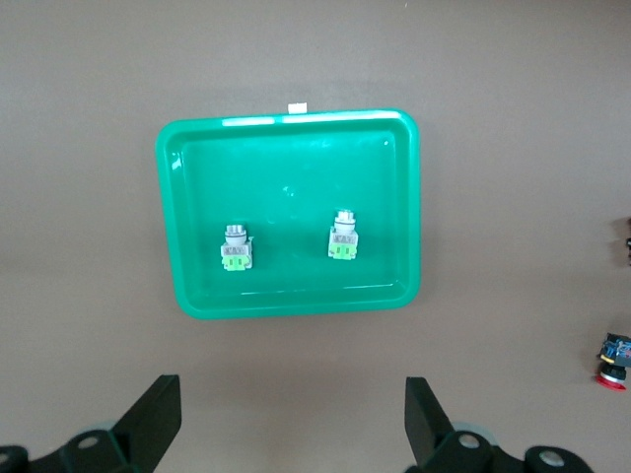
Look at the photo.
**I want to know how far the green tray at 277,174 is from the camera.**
Roughly 51.4 centimeters

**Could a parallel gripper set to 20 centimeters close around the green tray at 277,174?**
Nope

